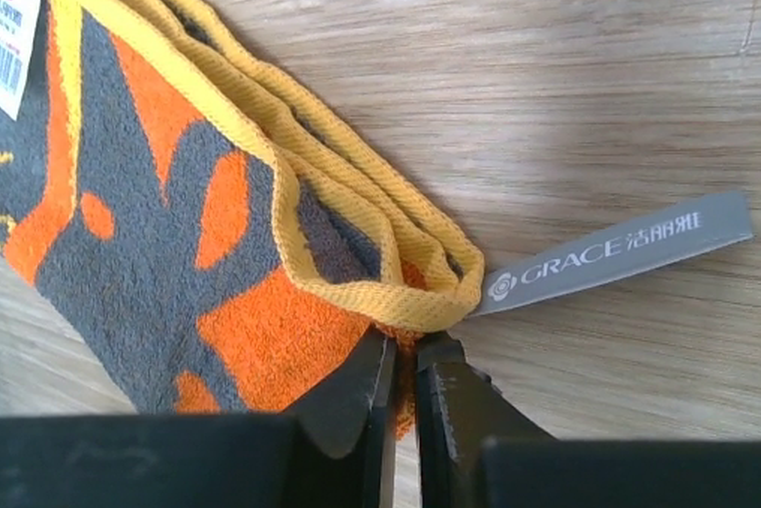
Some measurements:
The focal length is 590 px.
Input: Give the 3D distance separating the towel located at x=208, y=224 and the grey label located at x=691, y=228.
Output: roughly 12.8cm
Input: How wide should I open the fingers to get around the grey label?
Output: roughly 1.1cm
Input: how long the grey label is?
Output: roughly 5.8cm
